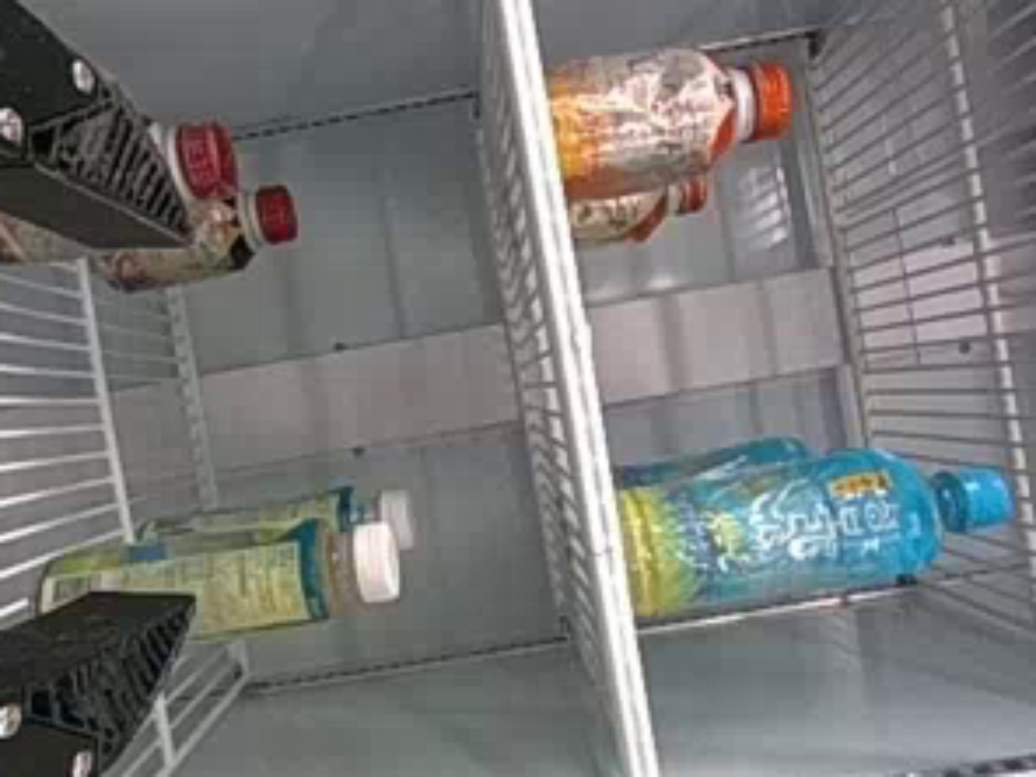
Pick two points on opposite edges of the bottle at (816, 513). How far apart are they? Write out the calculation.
Physical span ~ 6.3 cm
Edge pixels: (808, 460), (828, 588)
Span in pixels = sqrt((828 - 808)**2 + (588 - 460)**2) = 130 px
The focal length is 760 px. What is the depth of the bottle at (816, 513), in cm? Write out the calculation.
Depth = focal length * physical span / span in pixels = 760 * 6.3 / 130 = 36.8 cm
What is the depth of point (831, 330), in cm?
63.5
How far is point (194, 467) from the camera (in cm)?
65.2
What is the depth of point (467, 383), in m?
0.651
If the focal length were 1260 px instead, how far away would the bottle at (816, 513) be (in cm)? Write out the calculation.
Depth = focal length * physical span / span in pixels = 1260 * 6.3 / 130 = 61.1 cm
